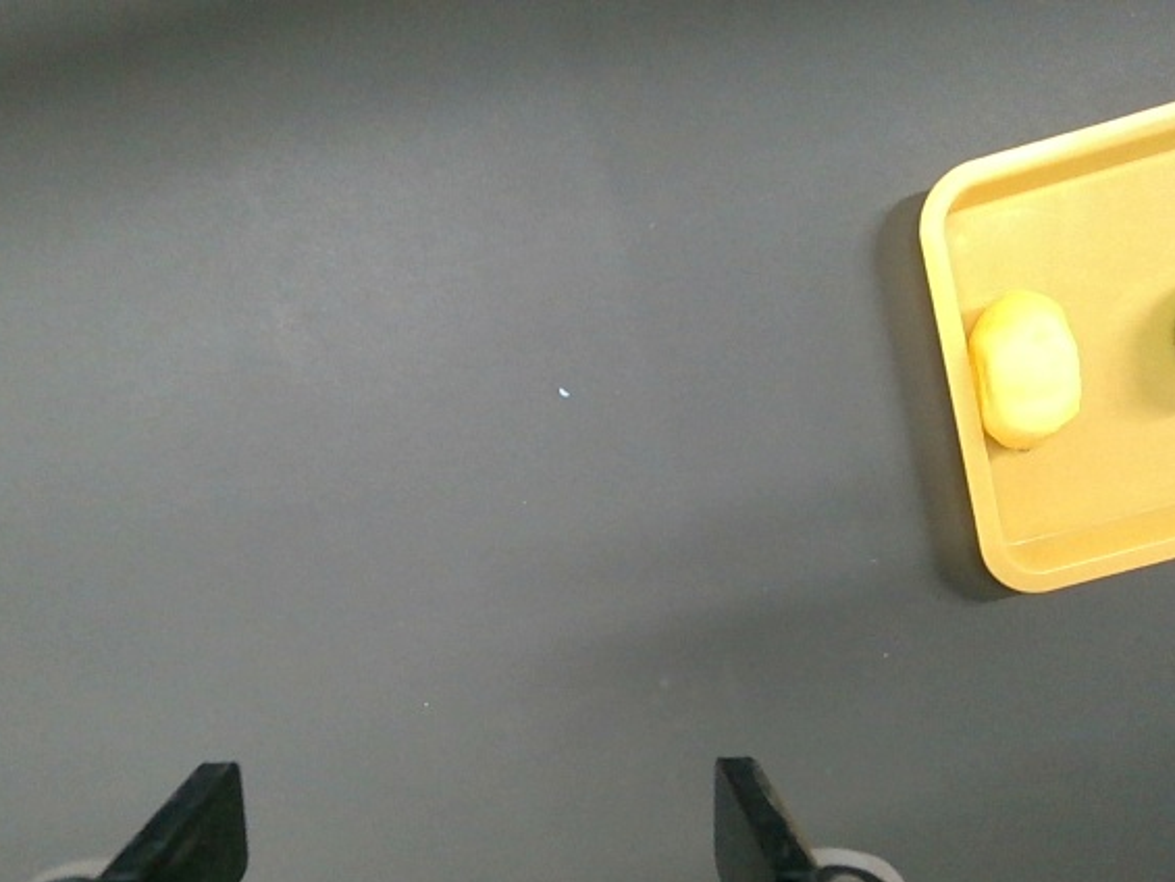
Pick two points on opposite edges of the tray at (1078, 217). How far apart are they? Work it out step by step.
Real span ~ 26.9 cm
Edges: (1056, 138), (1056, 587)
Apparent span = 587 - 138 = 449 px
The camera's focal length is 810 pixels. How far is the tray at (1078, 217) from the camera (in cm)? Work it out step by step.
Depth = focal length * real span / apparent span = 810 * 26.9 / 449 = 48.5 cm
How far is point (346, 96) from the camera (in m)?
0.483
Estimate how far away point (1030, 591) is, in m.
0.509
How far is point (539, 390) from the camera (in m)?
0.509
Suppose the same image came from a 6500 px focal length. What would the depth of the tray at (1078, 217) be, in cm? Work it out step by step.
Depth = focal length * real span / apparent span = 6500 * 26.9 / 449 = 389.4 cm
